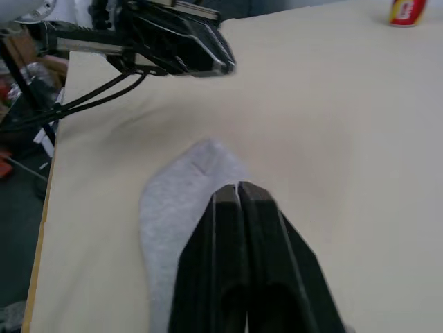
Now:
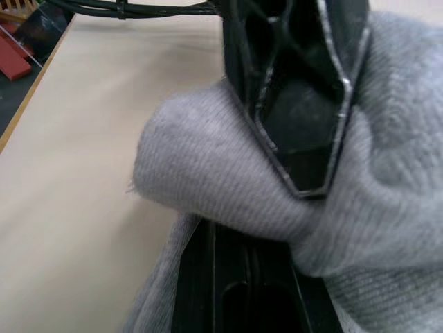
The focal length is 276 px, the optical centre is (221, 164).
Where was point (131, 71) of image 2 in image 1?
[115, 189]
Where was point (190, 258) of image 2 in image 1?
on the gripper
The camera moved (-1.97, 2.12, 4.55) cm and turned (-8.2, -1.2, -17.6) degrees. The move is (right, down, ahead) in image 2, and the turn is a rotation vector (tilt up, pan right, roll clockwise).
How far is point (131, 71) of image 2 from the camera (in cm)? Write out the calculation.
Same point in image 1: (115, 189)
Lens distortion: small
With the camera's turn undone = (115, 189) rotated by (8.2, 1.2, 17.6) degrees = (124, 118)
Shift in y = 118 − 71 = 47 px
Pixels from centre = 118 − 164 = -46 px
Depth = (focal length × move down − pixels from centre × move ahead) ÷ shift = (276 × 2.12 − (-46) × 4.55) ÷ 47 = (585.12 − (-209.3)) ÷ 47 = 794.42 ÷ 47 = 16.9 cm
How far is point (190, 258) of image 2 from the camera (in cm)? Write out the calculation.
Same point in image 1: it moves with the camera, so can't triangulate
Depth ≈ 6.5 cm
